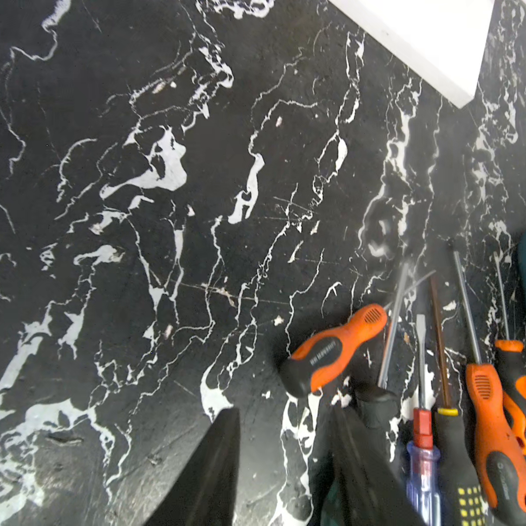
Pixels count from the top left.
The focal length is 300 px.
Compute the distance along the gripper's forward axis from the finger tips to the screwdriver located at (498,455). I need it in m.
0.066 m.
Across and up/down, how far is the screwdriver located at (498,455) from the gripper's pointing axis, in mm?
151 mm to the right, 127 mm down.
